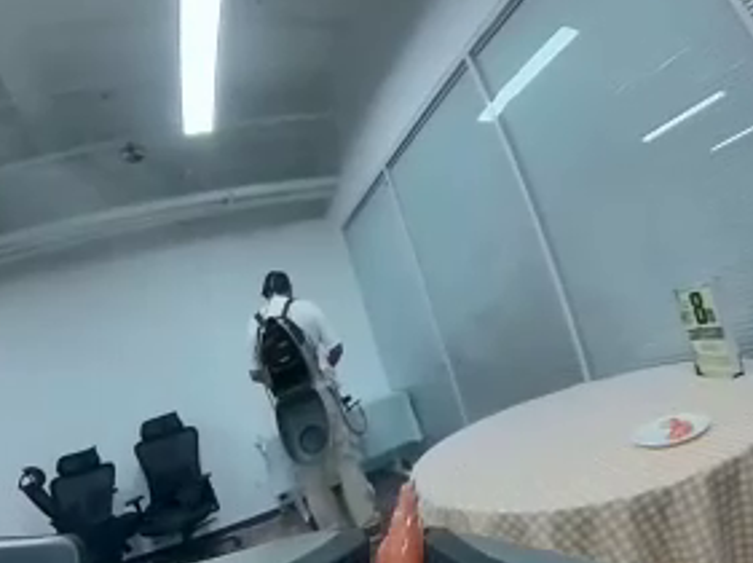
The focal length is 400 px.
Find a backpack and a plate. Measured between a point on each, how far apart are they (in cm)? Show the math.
Backpack: at (280, 347), depth ≈ 218.2 cm
Plate: at (679, 427), depth ≈ 67.9 cm
Difference across the image ≈ 118.2 cm
Depth difference = 218.2 − 67.9 = 150.3 cm
Straight-line distance = √(difference across the image² + depth difference²) = √(118.2² + 150.3²) = 191.2 cm
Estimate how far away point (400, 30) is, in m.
2.113
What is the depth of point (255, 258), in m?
3.433
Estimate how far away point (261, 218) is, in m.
3.508
